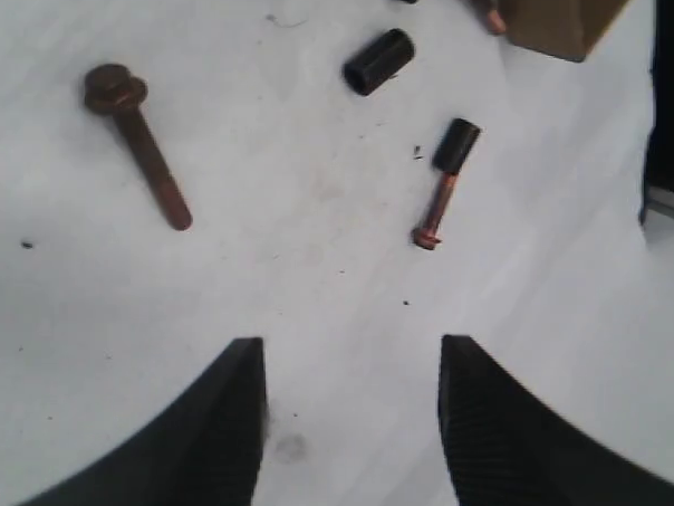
Question: Which one is more in the foreground, the spot at pixel column 634, row 456 or the spot at pixel column 87, row 131? Use a full sentence.
Answer: Weighing the spot at pixel column 634, row 456 against the spot at pixel column 87, row 131 for camera distance, the nearer is the spot at pixel column 87, row 131.

Question: Which has the lower depth value, the spot at pixel column 414, row 467 or the spot at pixel column 180, row 440? Use a full sentence.
Answer: In this photo, of the spot at pixel column 414, row 467 and the spot at pixel column 180, row 440, the one closer to the camera is the spot at pixel column 180, row 440.

Question: In three-dimensional space, how far apart are the spot at pixel column 634, row 456 and the spot at pixel column 87, row 131? Use a full sentence.
Answer: The spot at pixel column 634, row 456 and the spot at pixel column 87, row 131 sit about 75 centimetres from each other.

Question: I want to know how far the spot at pixel column 598, row 292 is from the spot at pixel column 449, row 356. Use a full sentence.
Answer: The spot at pixel column 449, row 356 lies at a distance from the spot at pixel column 598, row 292 of about 78 centimetres.

Question: Depth estimate for the spot at pixel column 449, row 356, please. Use a full sentence.
Answer: The distance from the camera to the spot at pixel column 449, row 356 is 11 centimetres.

Question: Range to the spot at pixel column 598, row 292? Use a full sentence.
Answer: The picture puts the spot at pixel column 598, row 292 at a depth of 80 centimetres.

Question: What's the camera's distance to the spot at pixel column 268, row 228? Use a full sentence.
Answer: Along the camera's viewing axis, the spot at pixel column 268, row 228 is 28 centimetres out.

Question: What is the distance between the spot at pixel column 180, row 440 and the spot at pixel column 268, row 228, measured point to point? Use a full sentence.
Answer: distance from the spot at pixel column 180, row 440 to the spot at pixel column 268, row 228 is roughly 21 centimetres

